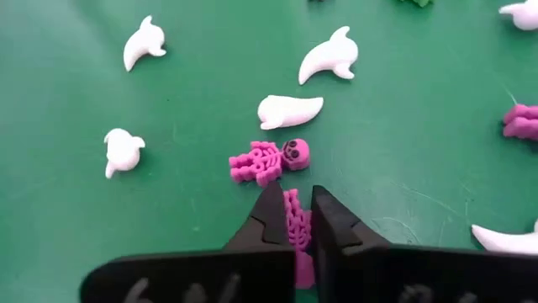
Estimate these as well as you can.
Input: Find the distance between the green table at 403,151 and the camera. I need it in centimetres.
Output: 10.6 centimetres
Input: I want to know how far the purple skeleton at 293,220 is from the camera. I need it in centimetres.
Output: 10.0 centimetres
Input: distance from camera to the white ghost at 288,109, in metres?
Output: 0.117 metres
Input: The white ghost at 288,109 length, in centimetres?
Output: 2.6 centimetres
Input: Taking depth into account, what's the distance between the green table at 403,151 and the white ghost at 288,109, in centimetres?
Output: 4.9 centimetres
